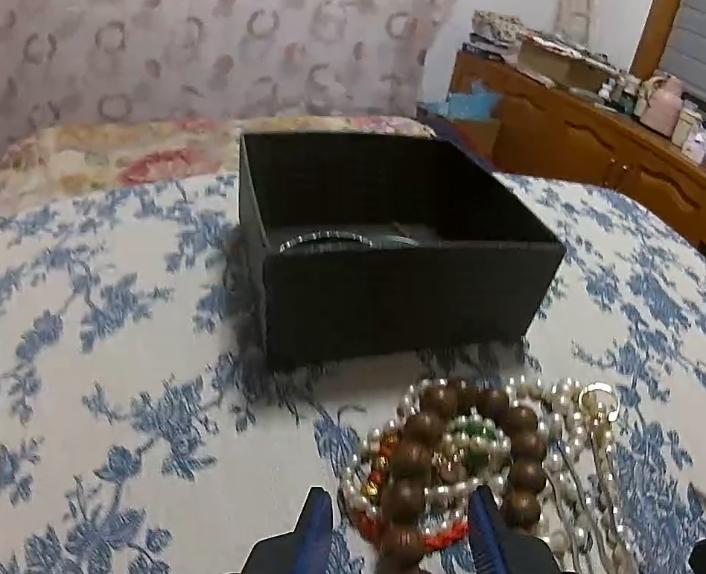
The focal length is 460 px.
<question>Out of the spot at column 477, row 198 and the spot at column 654, row 80, which one is the farther away?</question>
<answer>spot at column 654, row 80</answer>
<question>Out of the spot at column 277, row 353 and the spot at column 188, row 32, which one is the farther away?</question>
<answer>spot at column 188, row 32</answer>
<question>What distance separates the spot at column 188, row 32 from the spot at column 654, row 80 (metres)? Just the number.</question>
<answer>1.85</answer>
<question>Between the spot at column 404, row 42 and the spot at column 477, row 198, what's the distance (metres)? Just the number.</question>
<answer>2.07</answer>
